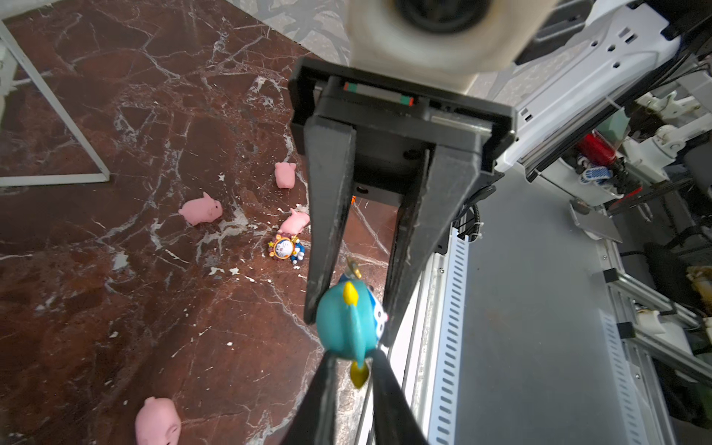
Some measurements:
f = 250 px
Looking through the back of a transparency of this image, is the blue figurine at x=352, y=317 on the left or right of the pink pig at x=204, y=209?

Left.

Would the pink pig need a longer hook than the blue figurine to pull it in to the camera?

Yes.

If we keep only the pixel columns to the right of the blue figurine's center, is the pink pig's center kept?

No.

Scanning this photo from bottom to top, which do you reach first, the pink pig or the blue figurine?

The blue figurine.

